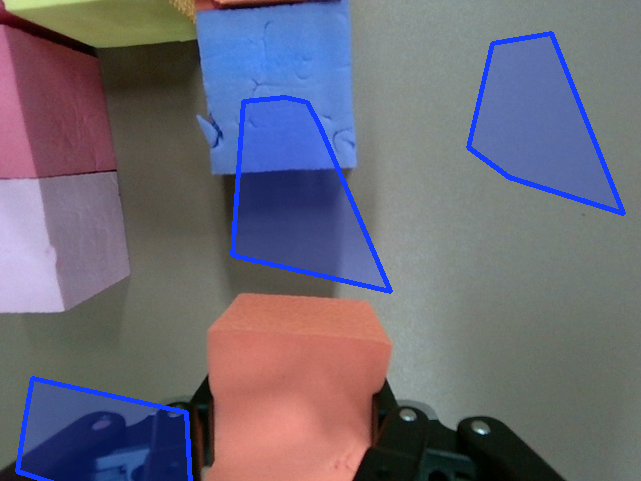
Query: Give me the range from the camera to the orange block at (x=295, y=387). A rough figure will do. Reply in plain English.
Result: Estimated at 0.13 m.
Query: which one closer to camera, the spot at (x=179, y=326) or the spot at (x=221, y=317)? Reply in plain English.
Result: Should be the spot at (x=221, y=317).
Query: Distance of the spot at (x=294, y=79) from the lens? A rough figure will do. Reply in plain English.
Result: Depth: 0.15 m.
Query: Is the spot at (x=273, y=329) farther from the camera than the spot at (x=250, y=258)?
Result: no
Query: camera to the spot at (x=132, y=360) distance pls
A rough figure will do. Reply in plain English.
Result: Close to 0.25 m.
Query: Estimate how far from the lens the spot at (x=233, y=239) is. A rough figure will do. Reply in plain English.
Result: Around 0.22 m.
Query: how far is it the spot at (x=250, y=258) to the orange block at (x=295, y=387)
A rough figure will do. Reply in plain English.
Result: Roughly 0.11 m in a straight line.
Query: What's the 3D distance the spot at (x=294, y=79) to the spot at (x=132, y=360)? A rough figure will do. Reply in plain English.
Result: Straight line: 0.20 m.
